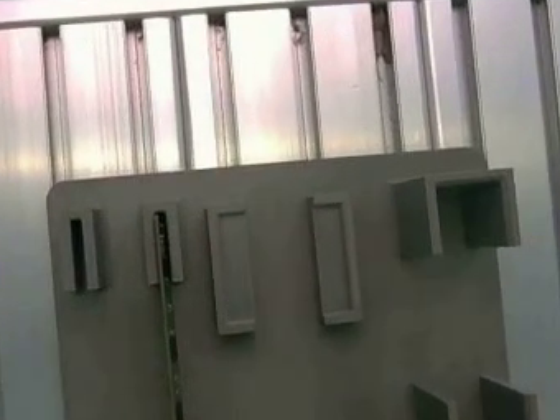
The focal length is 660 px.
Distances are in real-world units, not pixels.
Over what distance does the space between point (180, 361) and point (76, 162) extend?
0.343 feet

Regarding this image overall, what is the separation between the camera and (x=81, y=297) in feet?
0.946

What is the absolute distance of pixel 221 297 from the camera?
28.7 cm

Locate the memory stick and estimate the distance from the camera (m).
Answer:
(170,341), 0.289 m

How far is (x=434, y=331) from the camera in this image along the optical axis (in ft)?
1.024

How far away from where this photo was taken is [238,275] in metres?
0.290

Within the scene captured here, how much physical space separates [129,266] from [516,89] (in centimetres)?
20.5

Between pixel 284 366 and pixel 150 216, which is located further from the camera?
pixel 284 366

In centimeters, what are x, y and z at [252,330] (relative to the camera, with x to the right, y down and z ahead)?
(-1.3, 5.5, 29.8)

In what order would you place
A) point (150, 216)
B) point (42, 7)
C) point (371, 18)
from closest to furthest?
point (150, 216), point (42, 7), point (371, 18)

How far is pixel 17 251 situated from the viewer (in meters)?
0.292

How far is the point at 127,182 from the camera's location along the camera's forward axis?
29.4 centimetres

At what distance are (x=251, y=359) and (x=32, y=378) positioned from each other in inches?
4.00

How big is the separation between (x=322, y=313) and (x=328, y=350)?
0.018 m

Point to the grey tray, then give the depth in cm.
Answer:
(350,391), 30.4 cm

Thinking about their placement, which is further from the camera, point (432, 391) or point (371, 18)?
point (371, 18)

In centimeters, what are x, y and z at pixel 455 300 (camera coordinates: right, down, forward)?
(8.1, 4.2, 31.5)

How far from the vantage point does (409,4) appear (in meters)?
0.328

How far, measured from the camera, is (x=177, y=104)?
1.010 feet
